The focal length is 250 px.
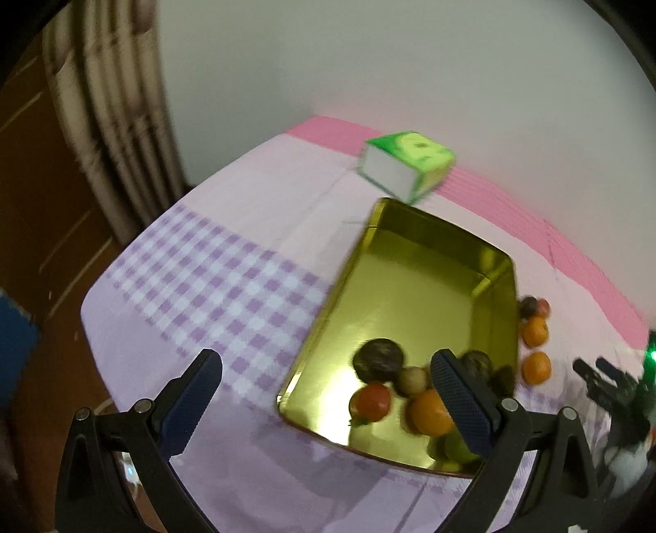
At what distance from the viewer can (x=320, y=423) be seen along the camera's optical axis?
17.4cm

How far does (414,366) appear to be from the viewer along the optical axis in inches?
7.51

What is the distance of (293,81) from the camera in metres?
0.455

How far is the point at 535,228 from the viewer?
0.360m

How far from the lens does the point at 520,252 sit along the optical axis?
315mm

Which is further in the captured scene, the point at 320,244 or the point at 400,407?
the point at 320,244

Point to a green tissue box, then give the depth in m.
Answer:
(410, 168), 0.293 m

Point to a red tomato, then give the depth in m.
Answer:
[369, 402], 0.164 m

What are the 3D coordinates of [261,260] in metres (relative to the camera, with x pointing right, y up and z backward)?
(-0.066, 0.019, -0.253)

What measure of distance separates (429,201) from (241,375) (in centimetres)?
33.8

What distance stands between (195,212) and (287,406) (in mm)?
253

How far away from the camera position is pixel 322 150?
39.6cm

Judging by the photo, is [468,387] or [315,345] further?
[315,345]

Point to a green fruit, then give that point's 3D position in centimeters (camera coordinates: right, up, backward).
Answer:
(455,445), at (10.1, -13.0, -14.6)

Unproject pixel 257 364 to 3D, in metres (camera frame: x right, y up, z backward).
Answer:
(-0.057, -0.071, -0.195)

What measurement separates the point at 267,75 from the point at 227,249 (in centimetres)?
51.8

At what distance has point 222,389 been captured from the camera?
17.9cm

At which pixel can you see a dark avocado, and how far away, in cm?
[478,365], 18.4 cm

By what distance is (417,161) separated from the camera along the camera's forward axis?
0.957 feet

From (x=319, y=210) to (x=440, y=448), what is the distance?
0.289 metres

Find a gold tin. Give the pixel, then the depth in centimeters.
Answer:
(414, 295), 24.8 centimeters

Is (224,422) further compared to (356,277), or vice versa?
(356,277)
